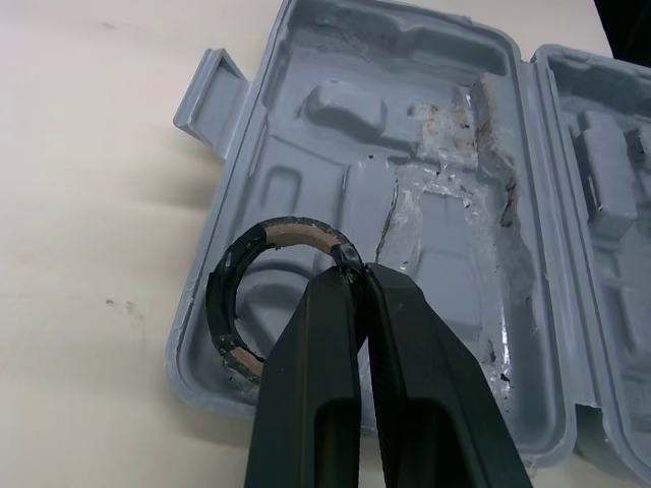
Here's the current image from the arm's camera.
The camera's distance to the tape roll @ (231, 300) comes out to 104 millimeters.
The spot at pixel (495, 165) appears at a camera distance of 162 millimeters.
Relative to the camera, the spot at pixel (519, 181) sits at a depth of 155 millimeters.
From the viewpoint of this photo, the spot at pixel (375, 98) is 164 millimeters away.
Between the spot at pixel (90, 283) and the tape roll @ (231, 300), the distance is 62 millimeters.
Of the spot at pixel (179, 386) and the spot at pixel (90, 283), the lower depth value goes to the spot at pixel (179, 386).
